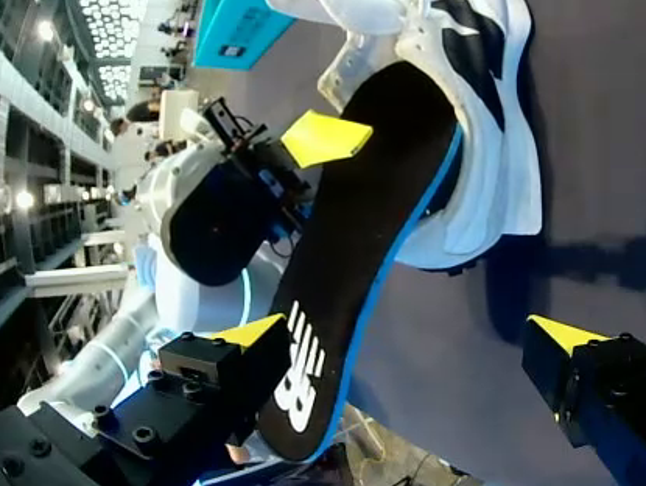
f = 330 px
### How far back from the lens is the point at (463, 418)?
about 11.2 inches

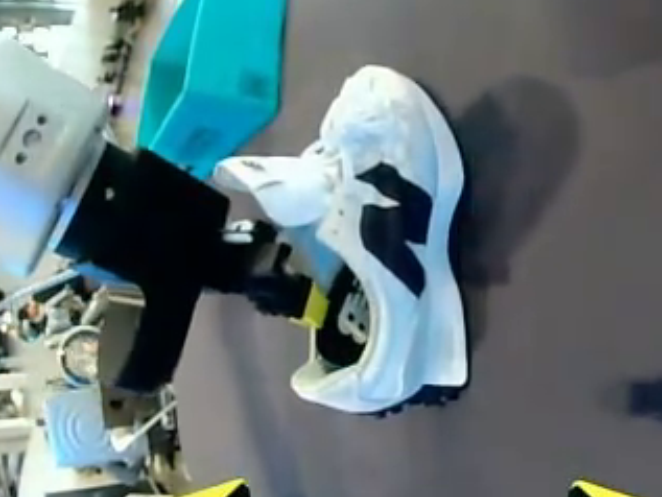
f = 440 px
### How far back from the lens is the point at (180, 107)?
about 22.0 inches

